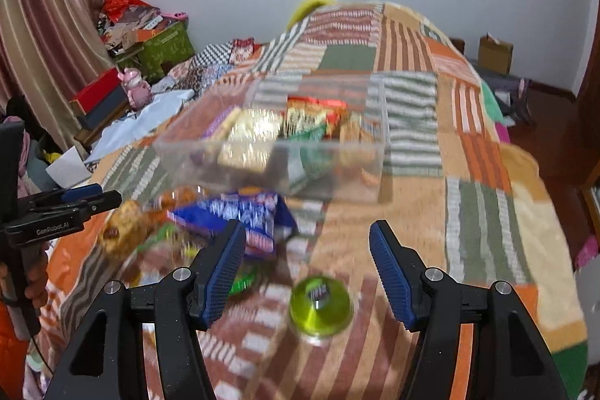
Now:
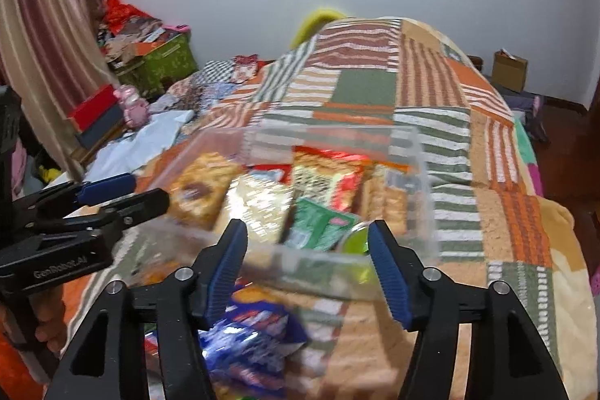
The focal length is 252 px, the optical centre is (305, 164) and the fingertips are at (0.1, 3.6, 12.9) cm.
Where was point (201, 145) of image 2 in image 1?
[208, 103]
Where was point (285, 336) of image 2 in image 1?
[276, 215]
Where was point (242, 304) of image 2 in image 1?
[244, 195]
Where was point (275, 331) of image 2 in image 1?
[270, 206]
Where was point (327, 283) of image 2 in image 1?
[312, 187]
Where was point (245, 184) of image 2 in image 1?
[248, 115]
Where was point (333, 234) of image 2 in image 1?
[316, 151]
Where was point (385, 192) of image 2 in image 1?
[359, 131]
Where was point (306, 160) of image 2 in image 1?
[297, 105]
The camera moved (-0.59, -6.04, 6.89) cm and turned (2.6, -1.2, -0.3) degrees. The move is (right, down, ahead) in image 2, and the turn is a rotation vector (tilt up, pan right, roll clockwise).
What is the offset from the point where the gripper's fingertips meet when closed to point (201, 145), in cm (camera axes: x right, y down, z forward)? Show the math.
Same point in image 1: (208, 103)
Lens distortion: too large to triangulate
Depth by eye ≈ 29.1 cm
Right of the camera ≈ -12.9 cm
Down from the camera ≈ -2.3 cm
Offset = (right, down, depth) − fingertips = (-12.9, -2.3, 29.1) − (0.1, 3.6, 12.9) = (-13.0, -5.9, 16.2) cm
Between the fingers? no
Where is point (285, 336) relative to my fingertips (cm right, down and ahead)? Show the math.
Same point in image 1: (276, 215)
Lens distortion: too large to triangulate
Depth by eye ≈ 14.2 cm
Right of the camera ≈ -1.4 cm
Down from the camera ≈ 11.7 cm
Offset = (right, down, depth) − fingertips = (-1.4, 11.7, 14.2) − (0.1, 3.6, 12.9) = (-1.5, 8.1, 1.3) cm
Between the fingers? no
